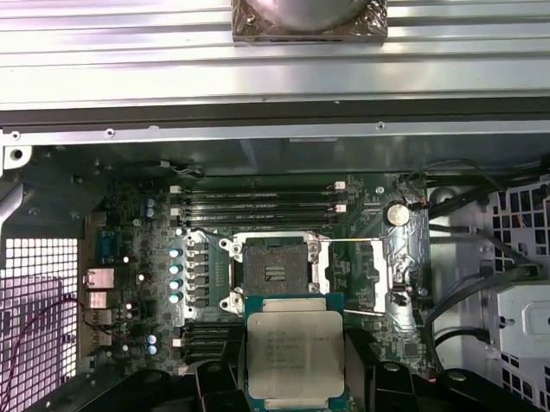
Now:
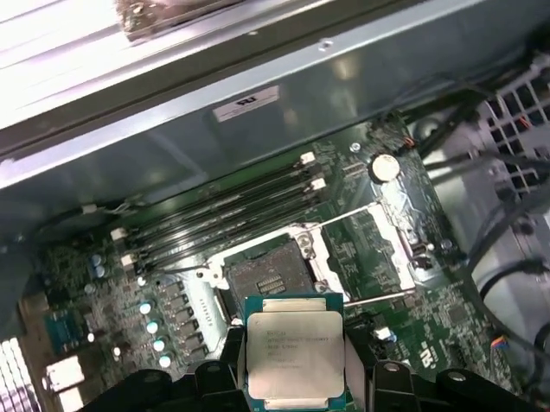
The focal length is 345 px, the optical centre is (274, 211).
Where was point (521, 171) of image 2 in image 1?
[503, 257]
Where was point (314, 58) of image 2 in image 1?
[369, 132]
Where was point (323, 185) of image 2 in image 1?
[344, 210]
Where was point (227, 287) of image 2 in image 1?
[241, 260]
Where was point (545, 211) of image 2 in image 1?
[500, 291]
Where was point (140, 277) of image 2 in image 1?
[179, 229]
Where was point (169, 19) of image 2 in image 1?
[271, 35]
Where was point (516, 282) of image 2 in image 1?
[468, 344]
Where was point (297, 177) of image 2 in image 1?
[326, 197]
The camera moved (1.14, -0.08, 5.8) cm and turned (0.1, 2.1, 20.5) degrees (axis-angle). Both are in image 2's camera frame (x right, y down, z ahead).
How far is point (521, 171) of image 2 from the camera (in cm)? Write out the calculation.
Same point in image 1: (503, 257)
Lens distortion: small
Without the rotation = (503, 257) rotated by (-0.1, -2.1, -20.5) degrees = (487, 178)
Parallax in x = 487 - 521 = -34 px
Pixels from centre = 487 - 274 = 213 px
Depth = (focal length * move right - pixels from centre * move ahead) / parallax = (345 * 1.14 - 213 * 5.8) / (-34) = (393.3 - 1235.4) / (-34) = -842.1 / (-34) = 24.8 cm
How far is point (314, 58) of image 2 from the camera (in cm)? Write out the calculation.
Same point in image 1: (369, 132)
Lens distortion: small
Without the rotation = (369, 132) rotated by (-0.1, -2.1, -20.5) degrees = (323, 107)
Parallax in y = 107 - 58 = 49 px
Pixels from centre = 107 - 211 = -104 px
Depth = (focal length * move down - pixels from centre * move ahead) / parallax = (345 * (-0.08) - (-104) * 5.8) / 49 = (-27.6 - (-603.2)) / 49 = 575.6 / 49 = 11.7 cm
